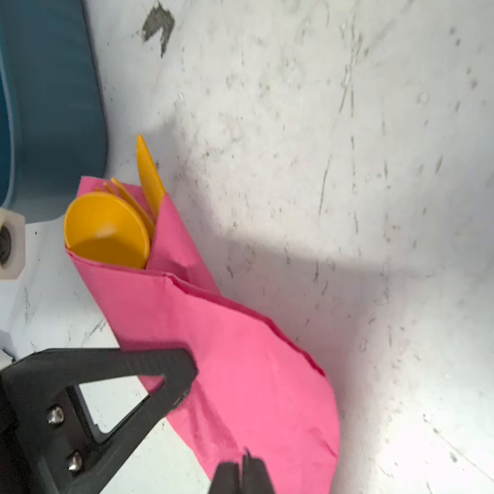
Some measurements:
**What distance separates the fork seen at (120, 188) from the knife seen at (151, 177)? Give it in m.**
Around 0.020 meters.

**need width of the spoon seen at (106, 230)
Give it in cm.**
Around 4.3 centimeters.

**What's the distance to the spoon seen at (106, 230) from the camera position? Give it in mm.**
Around 184 millimeters.

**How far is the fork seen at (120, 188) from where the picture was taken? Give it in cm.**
Around 18.4 centimeters.

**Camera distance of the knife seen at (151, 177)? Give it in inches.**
Around 7.8 inches.

